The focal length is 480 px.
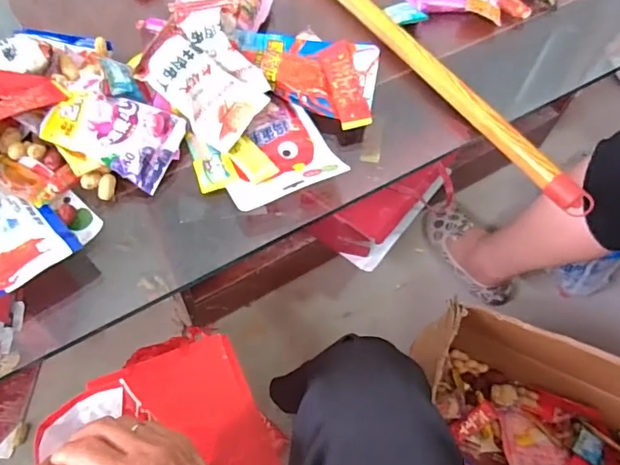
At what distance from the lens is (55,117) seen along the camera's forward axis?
0.485 m

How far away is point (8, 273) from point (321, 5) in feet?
1.798

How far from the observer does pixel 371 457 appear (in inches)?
14.15

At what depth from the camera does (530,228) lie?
0.806 metres

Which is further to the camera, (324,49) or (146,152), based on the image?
(324,49)

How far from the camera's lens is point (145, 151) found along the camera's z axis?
0.494 metres

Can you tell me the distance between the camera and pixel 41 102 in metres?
0.487

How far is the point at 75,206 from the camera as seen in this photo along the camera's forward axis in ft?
1.577

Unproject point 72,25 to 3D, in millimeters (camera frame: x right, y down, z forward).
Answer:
(-460, -394, 960)

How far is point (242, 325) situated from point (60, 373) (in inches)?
13.56

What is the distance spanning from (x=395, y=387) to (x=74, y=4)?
37.24 inches

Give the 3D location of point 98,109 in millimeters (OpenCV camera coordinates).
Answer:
(-211, -119, 486)

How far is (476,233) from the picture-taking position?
37.57 inches

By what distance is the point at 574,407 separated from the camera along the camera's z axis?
79.4 centimetres

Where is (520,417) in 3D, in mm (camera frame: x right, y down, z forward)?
(342, 305, 775)

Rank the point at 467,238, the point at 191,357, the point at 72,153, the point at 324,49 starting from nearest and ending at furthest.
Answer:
the point at 72,153 < the point at 324,49 < the point at 191,357 < the point at 467,238

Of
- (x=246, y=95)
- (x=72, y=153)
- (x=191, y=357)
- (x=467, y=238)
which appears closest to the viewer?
(x=72, y=153)

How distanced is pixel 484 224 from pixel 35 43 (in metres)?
0.907

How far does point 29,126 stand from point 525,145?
0.516m

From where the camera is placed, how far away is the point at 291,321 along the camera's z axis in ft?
3.101

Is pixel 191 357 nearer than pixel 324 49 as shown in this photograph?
No

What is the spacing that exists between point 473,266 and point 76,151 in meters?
0.734
